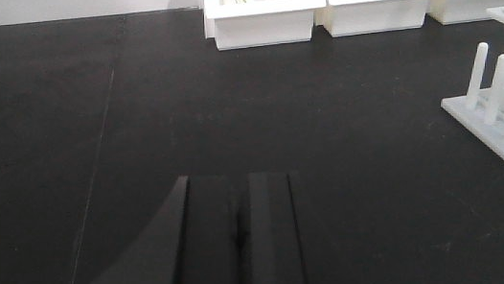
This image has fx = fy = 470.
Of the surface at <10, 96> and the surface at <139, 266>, the surface at <139, 266> is higher.
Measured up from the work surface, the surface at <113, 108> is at 0.0 centimeters.
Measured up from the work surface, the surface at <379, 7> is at 3.9 centimeters.
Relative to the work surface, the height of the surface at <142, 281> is 18.7 centimeters.
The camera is 24.8 centimeters above the work surface.
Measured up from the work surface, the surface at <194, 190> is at 17.9 centimeters.
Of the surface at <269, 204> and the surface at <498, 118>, the surface at <498, 118> is lower.
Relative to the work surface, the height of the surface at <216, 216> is 18.0 centimeters.
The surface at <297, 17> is 3.8 centimeters above the work surface.
